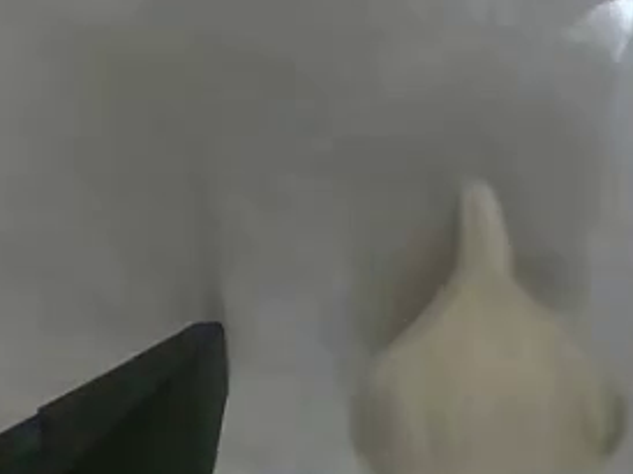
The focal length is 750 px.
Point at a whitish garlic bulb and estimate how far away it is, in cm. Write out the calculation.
Location: (486, 384)
Edge pixels: (354, 441), (553, 311)
Size in the image = √((553 - 354)² + (441 - 311)²) = 238 px
True size ≈ 3.3 cm
Depth = focal length × true size / size in the image = 750 × 3.3 / 238 = 10.4 cm
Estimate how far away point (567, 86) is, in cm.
10.9
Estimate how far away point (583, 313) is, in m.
0.12
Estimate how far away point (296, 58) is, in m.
0.10
